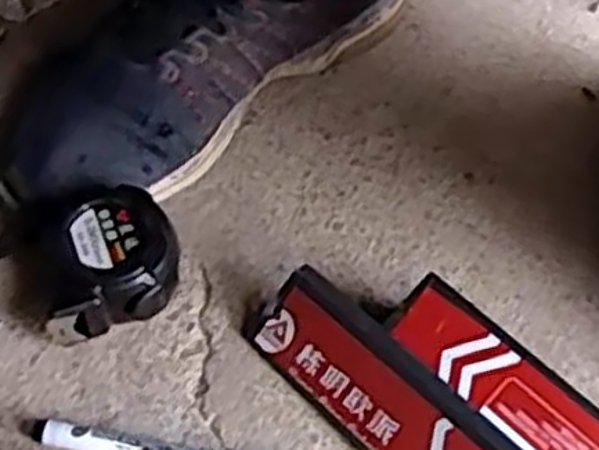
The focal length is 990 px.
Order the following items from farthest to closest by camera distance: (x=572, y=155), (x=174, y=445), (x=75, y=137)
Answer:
(x=572, y=155) → (x=75, y=137) → (x=174, y=445)

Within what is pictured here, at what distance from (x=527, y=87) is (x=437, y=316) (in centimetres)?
19.9

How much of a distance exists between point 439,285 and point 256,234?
10.7cm

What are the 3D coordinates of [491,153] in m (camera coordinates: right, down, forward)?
(0.112, -0.042, 0.587)

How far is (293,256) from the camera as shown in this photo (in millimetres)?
531

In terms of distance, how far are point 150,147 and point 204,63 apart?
0.053 meters

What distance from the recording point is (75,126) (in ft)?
1.685

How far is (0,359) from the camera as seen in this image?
48.1cm

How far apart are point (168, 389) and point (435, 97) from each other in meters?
0.250

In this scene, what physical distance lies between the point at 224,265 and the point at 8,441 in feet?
0.468

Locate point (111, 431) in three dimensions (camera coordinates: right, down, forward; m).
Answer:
(-0.088, 0.096, 0.458)

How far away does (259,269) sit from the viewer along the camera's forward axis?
524mm

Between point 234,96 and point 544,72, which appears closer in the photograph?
point 234,96

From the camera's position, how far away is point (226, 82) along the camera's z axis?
0.533 metres

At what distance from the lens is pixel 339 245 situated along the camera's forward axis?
53.9 cm

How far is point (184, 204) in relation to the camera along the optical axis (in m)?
0.543

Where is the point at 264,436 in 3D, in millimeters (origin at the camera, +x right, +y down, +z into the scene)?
(-17, 100, 472)

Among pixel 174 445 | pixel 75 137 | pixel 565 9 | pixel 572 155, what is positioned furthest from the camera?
pixel 565 9

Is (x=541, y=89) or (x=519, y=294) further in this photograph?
(x=541, y=89)

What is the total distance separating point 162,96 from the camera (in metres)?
0.518

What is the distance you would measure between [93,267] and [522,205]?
247 millimetres

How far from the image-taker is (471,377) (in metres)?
0.474

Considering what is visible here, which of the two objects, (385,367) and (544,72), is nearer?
(385,367)
